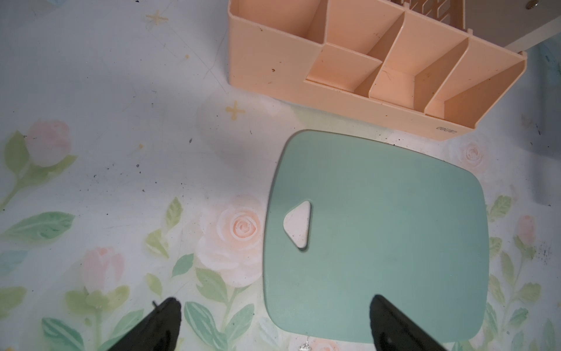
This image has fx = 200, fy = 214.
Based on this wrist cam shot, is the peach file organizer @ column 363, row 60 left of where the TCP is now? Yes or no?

no

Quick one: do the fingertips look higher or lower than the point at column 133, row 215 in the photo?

lower

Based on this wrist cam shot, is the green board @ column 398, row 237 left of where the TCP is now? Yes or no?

no

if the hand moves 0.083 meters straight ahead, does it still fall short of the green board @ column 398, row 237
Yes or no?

yes

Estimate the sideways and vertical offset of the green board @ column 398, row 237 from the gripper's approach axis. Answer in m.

right: 0.169 meters, then down: 0.102 meters

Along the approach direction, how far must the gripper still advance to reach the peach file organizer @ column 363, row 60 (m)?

0.183 meters

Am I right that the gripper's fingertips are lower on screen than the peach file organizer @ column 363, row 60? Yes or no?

yes

